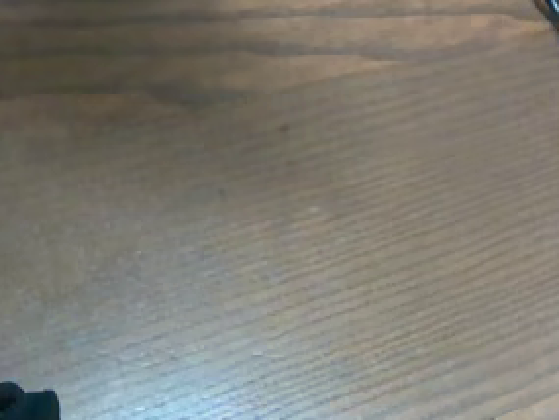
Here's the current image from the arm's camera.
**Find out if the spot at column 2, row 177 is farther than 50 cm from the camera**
nope

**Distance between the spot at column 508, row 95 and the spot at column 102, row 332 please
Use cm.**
roughly 21.0 cm

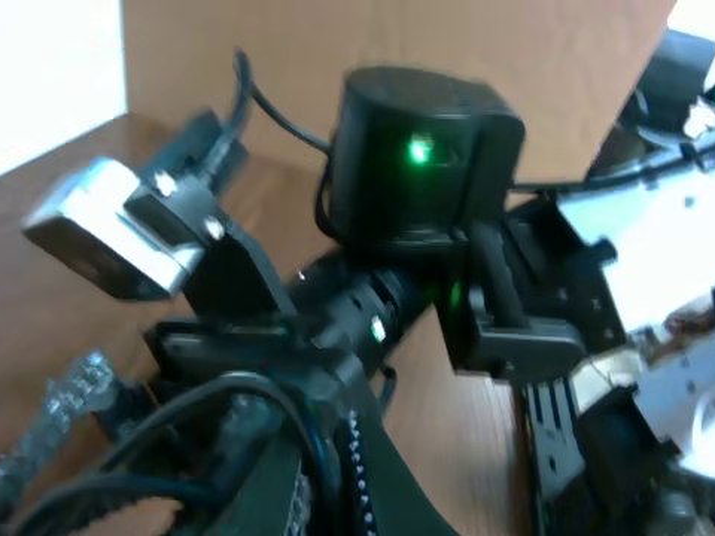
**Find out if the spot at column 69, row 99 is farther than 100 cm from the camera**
nope

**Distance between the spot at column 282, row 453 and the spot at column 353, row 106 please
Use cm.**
roughly 13.9 cm

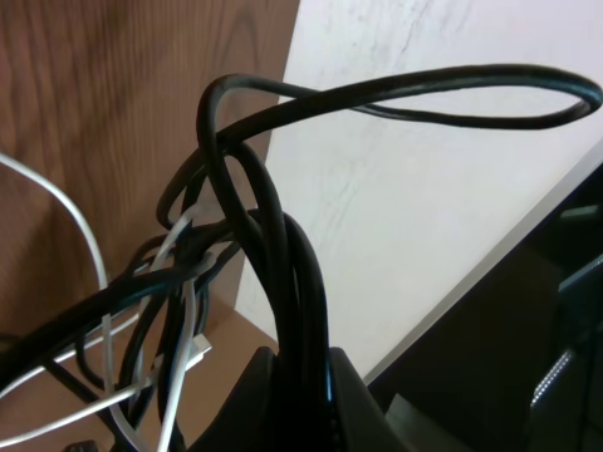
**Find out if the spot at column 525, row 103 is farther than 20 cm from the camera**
yep

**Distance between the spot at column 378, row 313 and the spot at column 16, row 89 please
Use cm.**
roughly 62.9 cm

